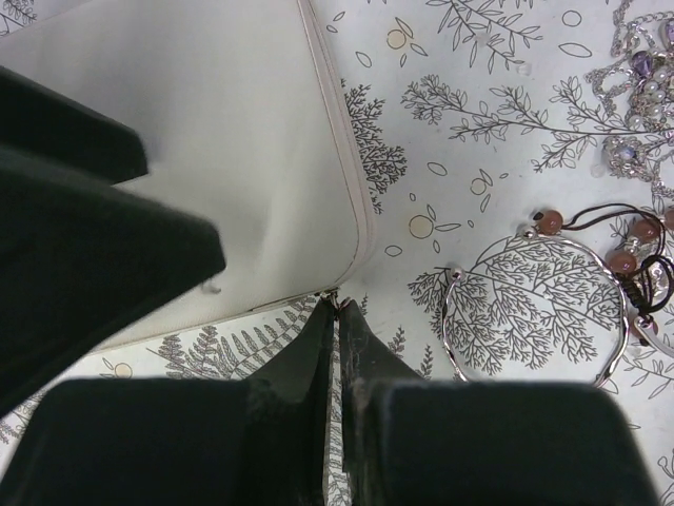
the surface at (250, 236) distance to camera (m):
0.12
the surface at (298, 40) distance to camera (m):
0.12
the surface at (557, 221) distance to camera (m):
0.14
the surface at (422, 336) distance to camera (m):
0.16
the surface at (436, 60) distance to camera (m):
0.15
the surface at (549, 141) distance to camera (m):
0.15
